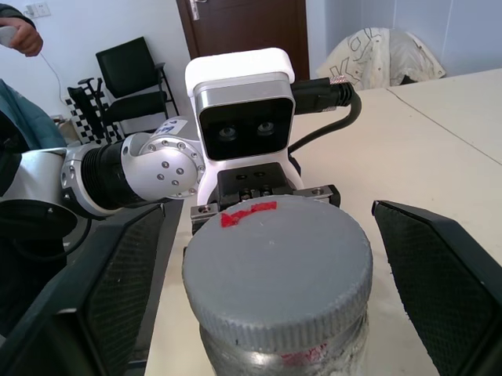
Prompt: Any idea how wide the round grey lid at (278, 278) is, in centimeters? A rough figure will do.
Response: 4 centimeters

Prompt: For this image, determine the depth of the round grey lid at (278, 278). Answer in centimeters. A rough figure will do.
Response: 7 centimeters

